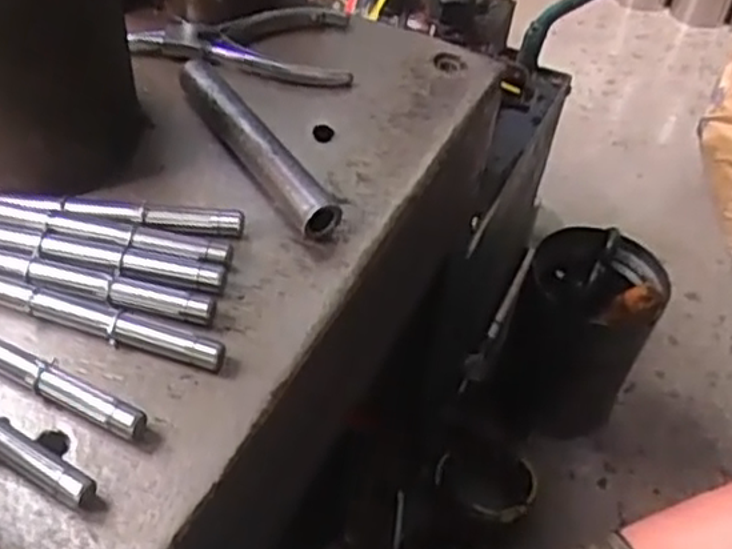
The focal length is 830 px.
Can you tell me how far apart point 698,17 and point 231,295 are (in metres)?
1.249

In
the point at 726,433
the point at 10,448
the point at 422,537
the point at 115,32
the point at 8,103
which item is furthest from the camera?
the point at 726,433

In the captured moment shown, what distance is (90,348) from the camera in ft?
1.136

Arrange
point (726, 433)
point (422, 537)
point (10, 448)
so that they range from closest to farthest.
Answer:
point (10, 448) → point (422, 537) → point (726, 433)

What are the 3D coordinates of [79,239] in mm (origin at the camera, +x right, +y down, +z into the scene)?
(-132, -16, 371)

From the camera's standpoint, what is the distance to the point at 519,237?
0.990 meters

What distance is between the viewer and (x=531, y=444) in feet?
2.794

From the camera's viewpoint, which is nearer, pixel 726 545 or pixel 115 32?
pixel 115 32

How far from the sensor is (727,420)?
2.895 feet

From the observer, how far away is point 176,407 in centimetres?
33.2

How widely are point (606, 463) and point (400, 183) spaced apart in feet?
1.679

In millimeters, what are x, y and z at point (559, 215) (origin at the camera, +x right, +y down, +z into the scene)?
(232, -73, 1054)

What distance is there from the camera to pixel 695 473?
838 millimetres

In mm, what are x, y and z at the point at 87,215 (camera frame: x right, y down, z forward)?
(-132, -28, 382)

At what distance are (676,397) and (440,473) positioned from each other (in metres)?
0.280

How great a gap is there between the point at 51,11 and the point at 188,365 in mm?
162

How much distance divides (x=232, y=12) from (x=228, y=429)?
1.007 feet

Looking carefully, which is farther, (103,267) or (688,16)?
(688,16)

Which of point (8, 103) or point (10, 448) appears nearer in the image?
point (10, 448)

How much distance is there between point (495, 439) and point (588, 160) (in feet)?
1.573

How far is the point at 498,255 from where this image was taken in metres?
0.965

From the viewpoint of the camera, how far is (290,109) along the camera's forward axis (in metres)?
0.473

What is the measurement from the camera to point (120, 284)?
35.7cm
